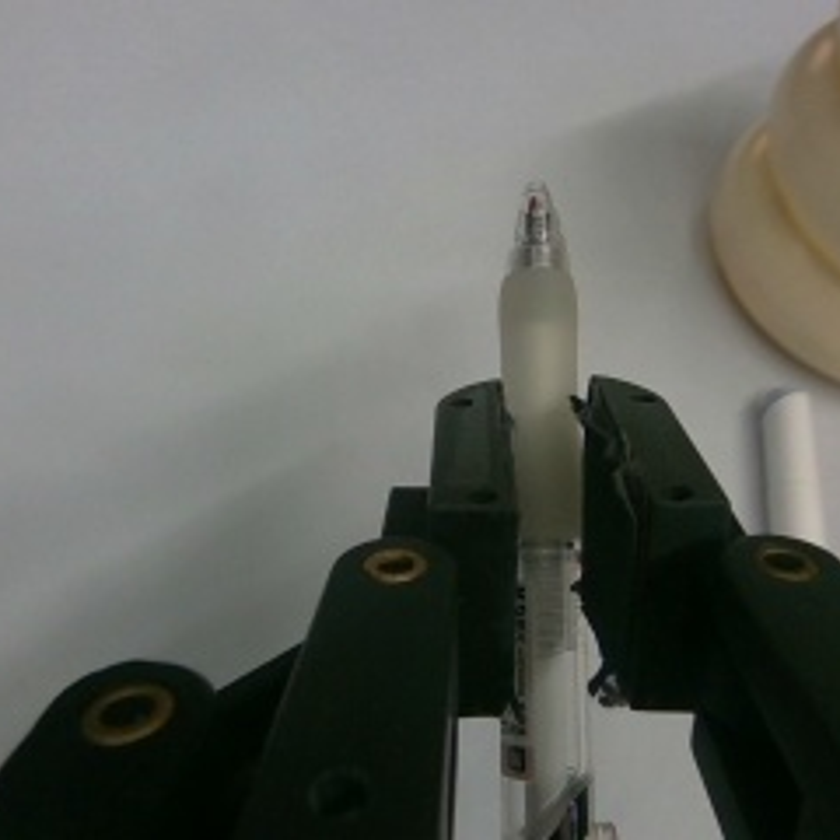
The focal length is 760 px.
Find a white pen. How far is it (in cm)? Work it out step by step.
Position in the image: (789, 463)
Edges: (759, 470), (815, 466)
Apparent size = sqrt((815 - 759)**2 + (470 - 466)**2) = 56 px
True size ~ 1.4 cm
Distance = focal length * true size / apparent size = 760 * 1.4 / 56 = 19.0 cm
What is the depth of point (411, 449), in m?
0.185
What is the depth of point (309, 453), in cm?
17.9
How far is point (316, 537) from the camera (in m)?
0.171
